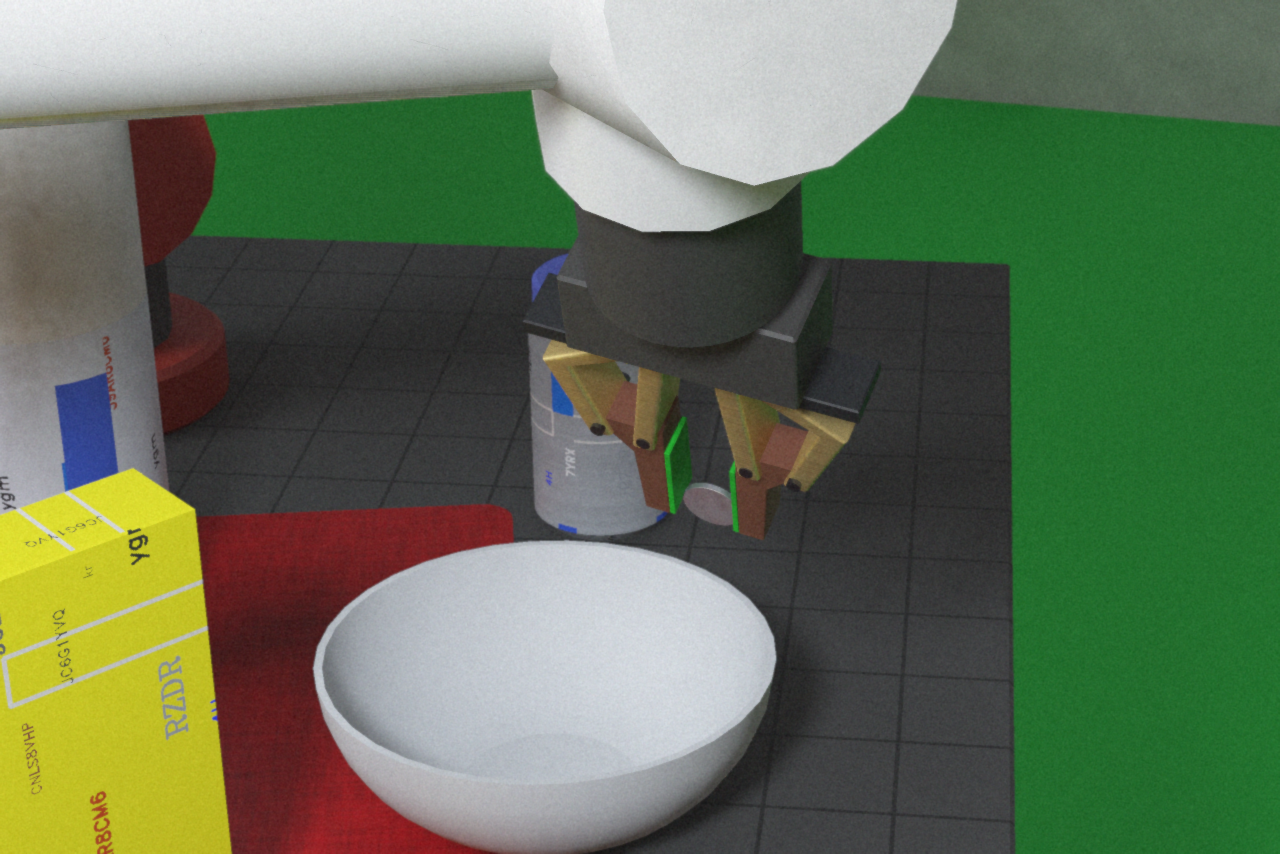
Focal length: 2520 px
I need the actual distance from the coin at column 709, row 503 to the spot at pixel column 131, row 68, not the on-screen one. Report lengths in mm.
308 mm.

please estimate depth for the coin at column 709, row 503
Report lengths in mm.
789 mm.

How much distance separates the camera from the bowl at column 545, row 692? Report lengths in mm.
991 mm.

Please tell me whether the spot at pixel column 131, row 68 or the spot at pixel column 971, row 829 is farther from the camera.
The spot at pixel column 971, row 829.

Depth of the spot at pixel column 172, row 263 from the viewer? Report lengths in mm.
1418 mm.

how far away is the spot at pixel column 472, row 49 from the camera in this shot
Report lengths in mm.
554 mm.

